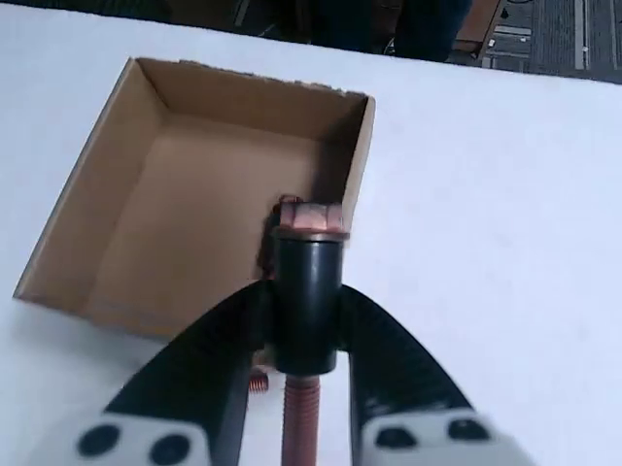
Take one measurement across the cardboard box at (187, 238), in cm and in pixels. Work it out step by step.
Actual size ≈ 16.2 cm
Opposite edges: (164, 336), (227, 71)
Size in pixels = √((227 − 164)² + (336 − 71)²) = 272 px
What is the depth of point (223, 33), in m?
0.339
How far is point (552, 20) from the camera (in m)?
1.255
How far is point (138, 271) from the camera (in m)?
0.272
